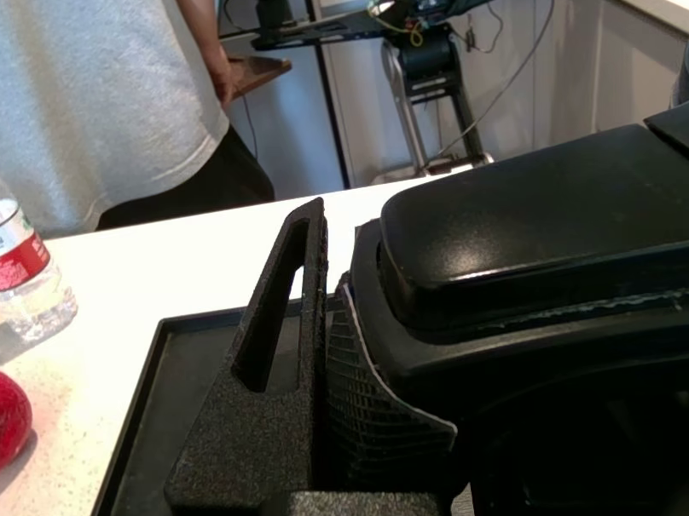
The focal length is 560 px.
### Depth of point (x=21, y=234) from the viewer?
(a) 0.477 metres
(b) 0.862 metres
(a) 0.477 metres

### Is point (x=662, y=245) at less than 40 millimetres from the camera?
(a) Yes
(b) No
(b) No

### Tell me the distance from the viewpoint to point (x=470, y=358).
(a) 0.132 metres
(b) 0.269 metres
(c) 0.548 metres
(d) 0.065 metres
(d) 0.065 metres

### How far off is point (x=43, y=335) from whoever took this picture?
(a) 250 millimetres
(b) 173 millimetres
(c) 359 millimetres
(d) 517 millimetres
(d) 517 millimetres

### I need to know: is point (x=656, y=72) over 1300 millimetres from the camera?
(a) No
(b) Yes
(a) No

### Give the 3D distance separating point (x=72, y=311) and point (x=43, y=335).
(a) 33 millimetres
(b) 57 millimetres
(a) 33 millimetres

